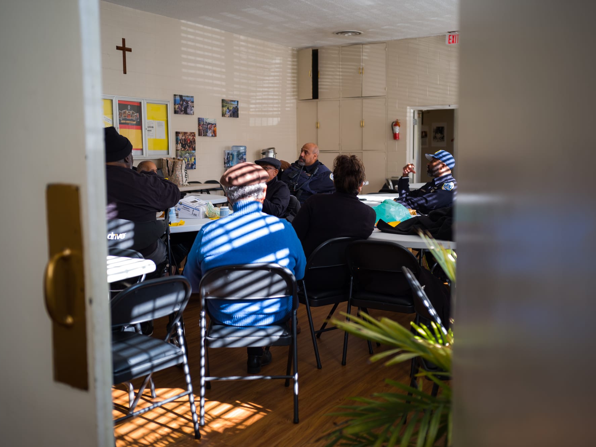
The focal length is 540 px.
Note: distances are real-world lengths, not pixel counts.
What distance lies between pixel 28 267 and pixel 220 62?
8102 mm

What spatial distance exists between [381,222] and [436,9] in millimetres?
4969

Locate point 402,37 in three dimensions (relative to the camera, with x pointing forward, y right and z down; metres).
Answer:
(9.21, 1.76, -3.15)

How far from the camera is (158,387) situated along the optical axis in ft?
9.97

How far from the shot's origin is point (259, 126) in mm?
9650

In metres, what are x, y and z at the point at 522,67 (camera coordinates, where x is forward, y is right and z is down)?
(0.93, 0.38, -0.26)

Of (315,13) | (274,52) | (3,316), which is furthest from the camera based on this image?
(274,52)

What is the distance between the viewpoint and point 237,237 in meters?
2.64

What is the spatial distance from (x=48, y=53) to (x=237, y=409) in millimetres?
2163

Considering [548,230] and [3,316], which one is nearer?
[548,230]

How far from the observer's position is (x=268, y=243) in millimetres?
2676

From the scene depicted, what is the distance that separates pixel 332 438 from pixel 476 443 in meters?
0.42

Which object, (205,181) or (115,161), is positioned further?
(205,181)

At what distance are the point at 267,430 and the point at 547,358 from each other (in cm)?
184

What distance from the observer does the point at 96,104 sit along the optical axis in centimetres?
103

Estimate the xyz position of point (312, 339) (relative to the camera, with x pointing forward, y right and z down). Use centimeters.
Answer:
(375, 10, 80)

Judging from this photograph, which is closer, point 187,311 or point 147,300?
point 147,300

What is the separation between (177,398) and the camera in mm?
2676

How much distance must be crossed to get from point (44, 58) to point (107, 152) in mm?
2542

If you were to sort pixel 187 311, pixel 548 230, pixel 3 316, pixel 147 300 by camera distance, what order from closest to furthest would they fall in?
1. pixel 548 230
2. pixel 3 316
3. pixel 147 300
4. pixel 187 311

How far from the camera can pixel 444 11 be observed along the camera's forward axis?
25.2ft

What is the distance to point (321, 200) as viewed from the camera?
347 centimetres

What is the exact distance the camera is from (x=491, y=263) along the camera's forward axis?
3.20ft
